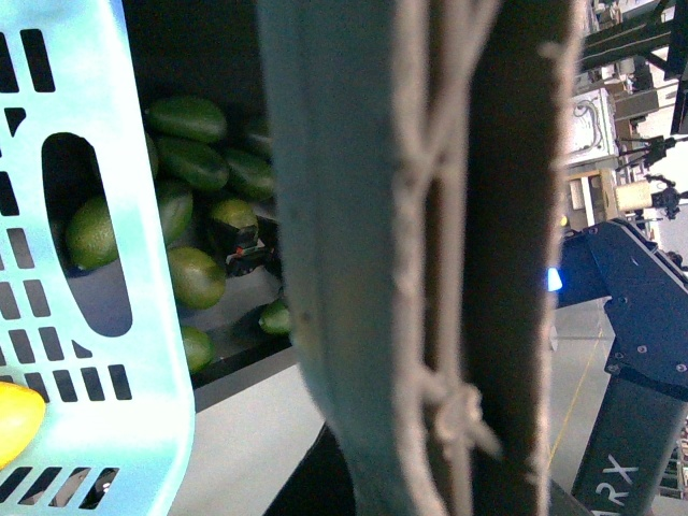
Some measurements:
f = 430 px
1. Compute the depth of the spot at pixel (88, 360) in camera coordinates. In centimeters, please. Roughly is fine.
23
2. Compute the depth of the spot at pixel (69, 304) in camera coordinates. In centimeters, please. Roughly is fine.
22
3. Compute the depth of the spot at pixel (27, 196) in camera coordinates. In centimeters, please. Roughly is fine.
21
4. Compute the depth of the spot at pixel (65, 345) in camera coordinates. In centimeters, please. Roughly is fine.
23
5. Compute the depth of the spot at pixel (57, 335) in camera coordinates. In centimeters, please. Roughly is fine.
23
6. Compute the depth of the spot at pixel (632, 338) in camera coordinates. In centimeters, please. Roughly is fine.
23
